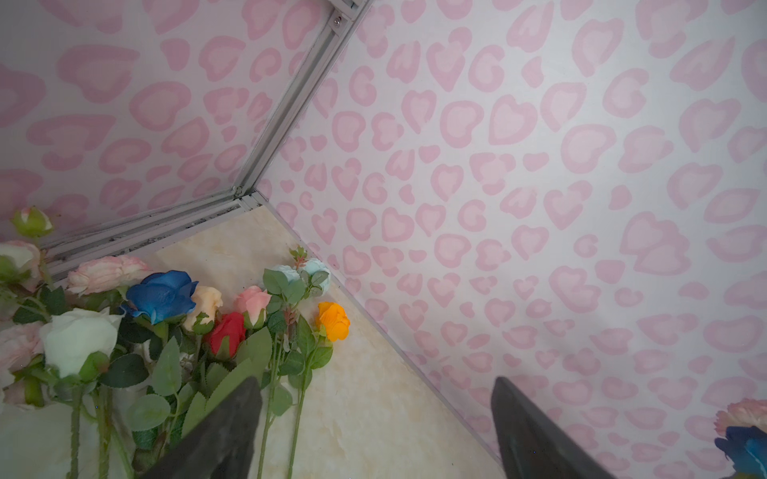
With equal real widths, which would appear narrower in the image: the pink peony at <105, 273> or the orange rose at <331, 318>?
The orange rose.
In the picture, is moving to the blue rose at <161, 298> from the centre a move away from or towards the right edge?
Away from.
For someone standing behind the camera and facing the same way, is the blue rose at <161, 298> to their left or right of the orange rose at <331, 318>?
Left.
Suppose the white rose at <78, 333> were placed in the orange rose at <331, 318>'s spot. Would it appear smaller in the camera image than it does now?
Yes.
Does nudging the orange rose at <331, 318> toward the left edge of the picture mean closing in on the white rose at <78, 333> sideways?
Yes.
